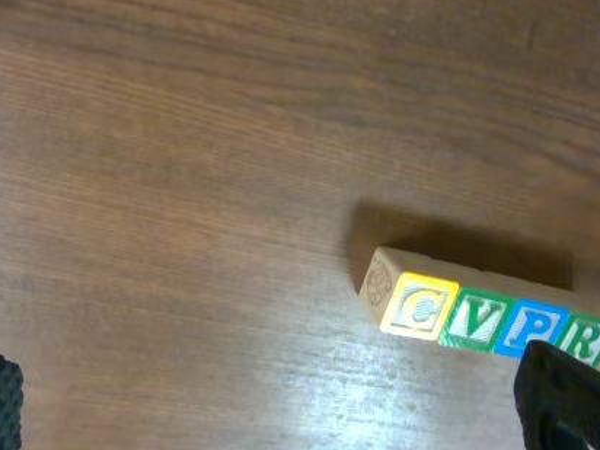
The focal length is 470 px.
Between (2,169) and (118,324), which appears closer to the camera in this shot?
(2,169)

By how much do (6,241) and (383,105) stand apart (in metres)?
0.18

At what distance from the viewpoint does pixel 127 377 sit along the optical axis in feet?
0.77

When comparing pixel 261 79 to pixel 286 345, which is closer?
pixel 261 79

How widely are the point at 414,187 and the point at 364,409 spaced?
0.425ft

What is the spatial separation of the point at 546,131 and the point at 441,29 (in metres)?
0.07

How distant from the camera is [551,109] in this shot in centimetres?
23.3

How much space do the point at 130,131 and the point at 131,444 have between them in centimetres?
16.7

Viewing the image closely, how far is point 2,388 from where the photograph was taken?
81 mm

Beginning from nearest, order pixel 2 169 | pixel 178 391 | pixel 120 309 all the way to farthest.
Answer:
1. pixel 2 169
2. pixel 120 309
3. pixel 178 391

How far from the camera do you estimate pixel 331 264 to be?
236 mm

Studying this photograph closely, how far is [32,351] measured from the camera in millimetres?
218

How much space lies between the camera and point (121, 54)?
0.605 ft

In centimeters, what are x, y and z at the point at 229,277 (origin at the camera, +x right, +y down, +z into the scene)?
(-3.4, 2.5, 22.6)

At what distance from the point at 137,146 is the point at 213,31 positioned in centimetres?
5.8

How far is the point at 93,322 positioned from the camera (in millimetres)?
220

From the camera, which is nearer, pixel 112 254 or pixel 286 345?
pixel 112 254

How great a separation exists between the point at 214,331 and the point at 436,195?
127mm

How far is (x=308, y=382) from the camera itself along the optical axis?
0.26m

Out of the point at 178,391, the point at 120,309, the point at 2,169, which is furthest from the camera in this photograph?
the point at 178,391

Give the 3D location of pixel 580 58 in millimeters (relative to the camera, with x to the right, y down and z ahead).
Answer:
(129, -77, 228)

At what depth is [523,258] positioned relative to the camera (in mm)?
258

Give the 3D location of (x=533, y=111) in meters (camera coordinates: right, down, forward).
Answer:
(0.109, -0.054, 0.232)
